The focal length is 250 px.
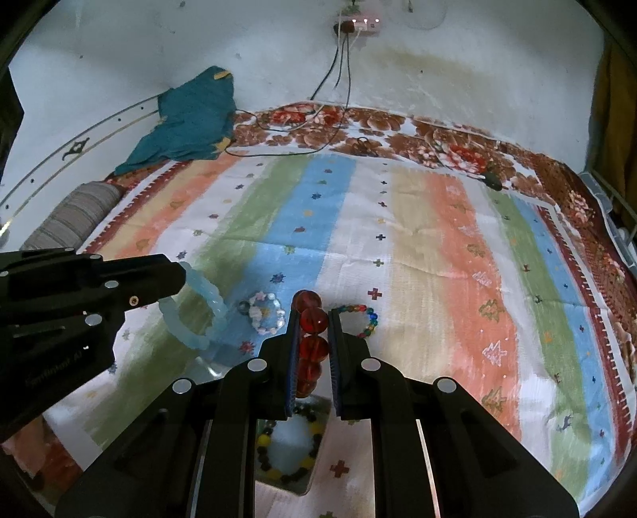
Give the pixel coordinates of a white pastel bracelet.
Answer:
[268, 313]

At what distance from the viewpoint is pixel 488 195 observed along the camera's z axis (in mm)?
536

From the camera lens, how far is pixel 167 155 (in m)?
0.70

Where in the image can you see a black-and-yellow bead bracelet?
(287, 450)

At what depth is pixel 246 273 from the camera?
0.36 metres

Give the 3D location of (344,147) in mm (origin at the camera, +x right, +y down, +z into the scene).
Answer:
(84, -349, 702)

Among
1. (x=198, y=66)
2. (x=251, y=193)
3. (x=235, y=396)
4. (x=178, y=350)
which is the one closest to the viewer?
(x=235, y=396)

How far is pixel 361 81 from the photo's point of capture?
0.74 meters

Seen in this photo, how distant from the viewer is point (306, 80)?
0.79 metres

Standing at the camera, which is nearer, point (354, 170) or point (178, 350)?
point (178, 350)

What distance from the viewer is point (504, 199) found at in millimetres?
533

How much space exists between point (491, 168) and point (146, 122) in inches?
56.74

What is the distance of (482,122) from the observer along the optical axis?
27.09 inches

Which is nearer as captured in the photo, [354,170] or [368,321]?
[368,321]

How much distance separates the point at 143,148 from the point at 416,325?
3.262 feet

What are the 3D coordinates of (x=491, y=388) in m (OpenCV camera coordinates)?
(0.221, 0.163, 0.221)

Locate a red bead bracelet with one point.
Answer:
(313, 339)

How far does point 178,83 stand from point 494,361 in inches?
59.84

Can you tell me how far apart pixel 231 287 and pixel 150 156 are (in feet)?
2.33

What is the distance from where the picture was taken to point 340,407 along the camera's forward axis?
0.216ft
